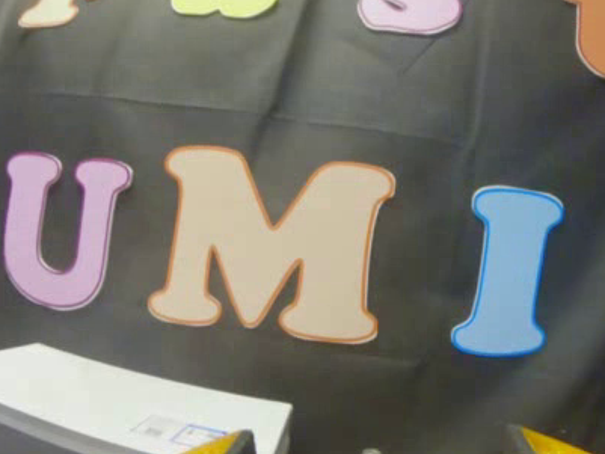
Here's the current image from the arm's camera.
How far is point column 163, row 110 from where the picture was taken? 80.7 cm
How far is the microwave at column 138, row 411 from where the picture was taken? 50.1 cm
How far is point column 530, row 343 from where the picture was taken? 70.3 cm
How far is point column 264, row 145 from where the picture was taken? 78.4 cm
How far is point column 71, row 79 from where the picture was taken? 82.9 cm
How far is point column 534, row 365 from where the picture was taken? 69.8 cm
